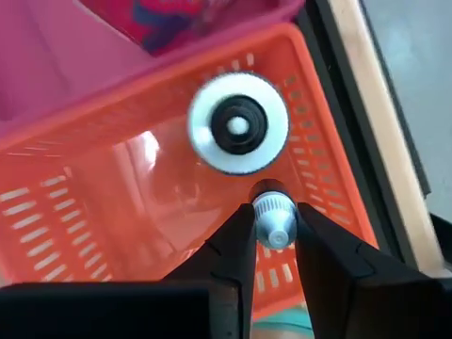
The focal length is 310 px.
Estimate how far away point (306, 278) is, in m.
0.089
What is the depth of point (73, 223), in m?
0.167
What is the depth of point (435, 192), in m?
1.004
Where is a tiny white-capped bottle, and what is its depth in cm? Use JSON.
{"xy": [272, 223], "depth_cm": 9.6}
